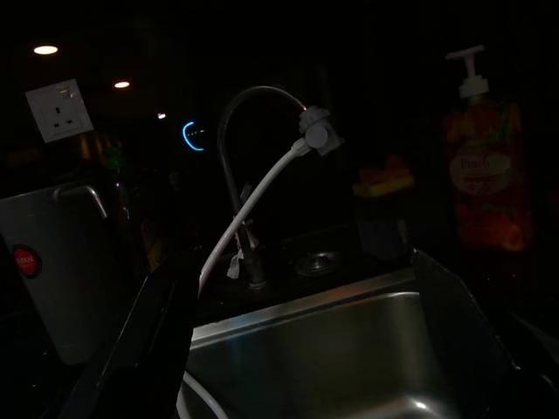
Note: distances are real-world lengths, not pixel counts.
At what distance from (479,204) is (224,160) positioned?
0.344m

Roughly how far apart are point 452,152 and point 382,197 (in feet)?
0.358

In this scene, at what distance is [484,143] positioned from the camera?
0.429 meters

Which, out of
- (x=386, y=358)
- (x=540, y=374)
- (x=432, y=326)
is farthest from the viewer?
(x=386, y=358)

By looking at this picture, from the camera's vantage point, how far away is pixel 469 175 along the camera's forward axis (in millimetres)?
450

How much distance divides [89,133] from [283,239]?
345mm

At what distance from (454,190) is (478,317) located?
448mm

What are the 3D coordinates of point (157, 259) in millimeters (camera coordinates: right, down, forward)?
(-173, 77, 506)

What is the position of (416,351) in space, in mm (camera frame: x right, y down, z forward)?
(180, 192, 463)

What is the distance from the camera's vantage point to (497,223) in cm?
44.1

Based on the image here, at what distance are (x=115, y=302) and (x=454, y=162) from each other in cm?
48.2

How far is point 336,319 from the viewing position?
481mm

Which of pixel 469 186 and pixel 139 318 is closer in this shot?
pixel 139 318

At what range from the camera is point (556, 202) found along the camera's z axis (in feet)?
1.352

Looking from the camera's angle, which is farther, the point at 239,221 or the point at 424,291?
the point at 239,221

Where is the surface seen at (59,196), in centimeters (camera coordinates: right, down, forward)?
(-25.8, -1.0, 41.5)

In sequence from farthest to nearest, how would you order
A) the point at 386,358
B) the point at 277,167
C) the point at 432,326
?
the point at 386,358 > the point at 277,167 > the point at 432,326

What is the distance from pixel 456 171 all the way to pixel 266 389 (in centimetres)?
38.7

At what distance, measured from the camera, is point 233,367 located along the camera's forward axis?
1.565 feet

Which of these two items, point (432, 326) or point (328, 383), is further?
point (328, 383)

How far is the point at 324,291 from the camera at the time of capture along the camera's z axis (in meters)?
0.500

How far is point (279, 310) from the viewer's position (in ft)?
1.616

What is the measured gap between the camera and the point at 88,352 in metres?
0.448
